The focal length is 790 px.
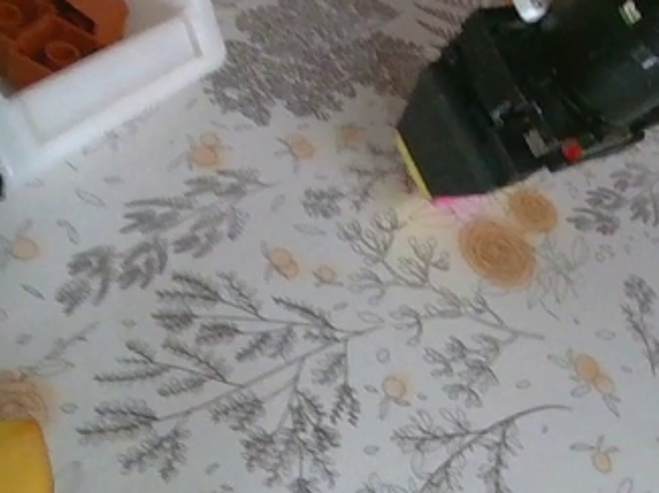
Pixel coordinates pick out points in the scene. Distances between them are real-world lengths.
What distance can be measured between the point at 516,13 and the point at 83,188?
187 mm

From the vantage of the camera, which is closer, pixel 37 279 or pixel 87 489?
pixel 87 489

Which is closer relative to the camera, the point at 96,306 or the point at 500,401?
the point at 96,306

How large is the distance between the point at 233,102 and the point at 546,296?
174mm

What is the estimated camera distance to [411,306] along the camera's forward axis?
0.337 meters

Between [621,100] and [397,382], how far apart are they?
13.7cm

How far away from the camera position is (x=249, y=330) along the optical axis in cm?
30.5

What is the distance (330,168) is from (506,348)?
0.374ft

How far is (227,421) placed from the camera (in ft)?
0.923

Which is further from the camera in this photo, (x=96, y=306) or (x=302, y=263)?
(x=302, y=263)

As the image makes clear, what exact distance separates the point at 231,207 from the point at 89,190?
0.191ft

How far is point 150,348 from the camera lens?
0.947ft

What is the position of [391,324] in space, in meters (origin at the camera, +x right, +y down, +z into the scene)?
(0.025, 0.031, 0.328)

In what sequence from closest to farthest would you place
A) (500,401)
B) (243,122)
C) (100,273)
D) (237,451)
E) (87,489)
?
(87,489)
(237,451)
(100,273)
(500,401)
(243,122)

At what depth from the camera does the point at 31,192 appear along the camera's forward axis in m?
0.311

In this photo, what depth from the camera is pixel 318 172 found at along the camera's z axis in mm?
366

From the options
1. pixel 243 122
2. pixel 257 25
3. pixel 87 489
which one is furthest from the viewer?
pixel 257 25

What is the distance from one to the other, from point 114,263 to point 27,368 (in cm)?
5.2

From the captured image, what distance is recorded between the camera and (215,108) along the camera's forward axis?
37.1 cm

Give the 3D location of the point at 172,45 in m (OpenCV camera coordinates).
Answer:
(-0.066, -0.084, 0.325)

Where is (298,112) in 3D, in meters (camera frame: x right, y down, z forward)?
(-0.015, -0.067, 0.387)

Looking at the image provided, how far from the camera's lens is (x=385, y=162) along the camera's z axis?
0.385 metres

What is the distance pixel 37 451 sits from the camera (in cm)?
9.7
